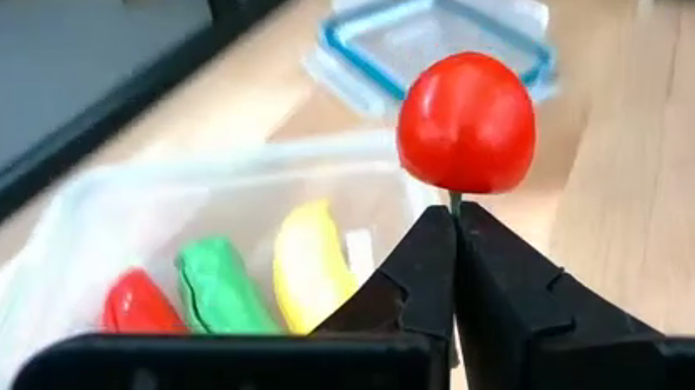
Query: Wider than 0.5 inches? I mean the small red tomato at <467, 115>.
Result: yes
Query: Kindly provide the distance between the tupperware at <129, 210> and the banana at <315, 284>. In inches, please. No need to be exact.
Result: 5 inches
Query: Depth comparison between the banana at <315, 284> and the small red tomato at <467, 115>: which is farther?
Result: the banana
